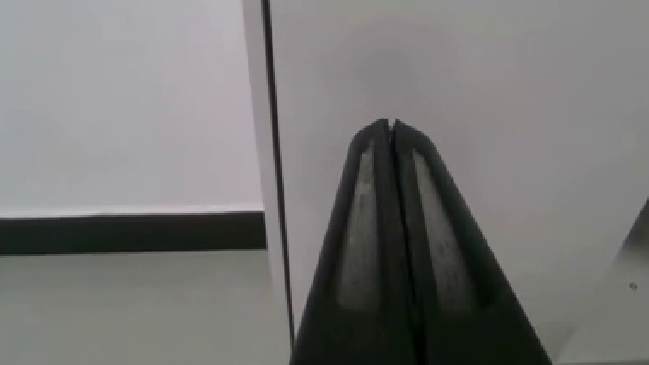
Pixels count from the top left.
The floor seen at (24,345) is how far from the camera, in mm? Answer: Approximately 638mm.
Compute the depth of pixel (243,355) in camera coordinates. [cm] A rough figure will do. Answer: Somewhere near 63cm.
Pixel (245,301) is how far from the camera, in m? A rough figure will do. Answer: Maybe 0.67m.
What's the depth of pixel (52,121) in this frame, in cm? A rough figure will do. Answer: It's roughly 59cm from the lens.
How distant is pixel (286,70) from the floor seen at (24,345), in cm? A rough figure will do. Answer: Roughly 56cm.
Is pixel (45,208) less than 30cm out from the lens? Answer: no
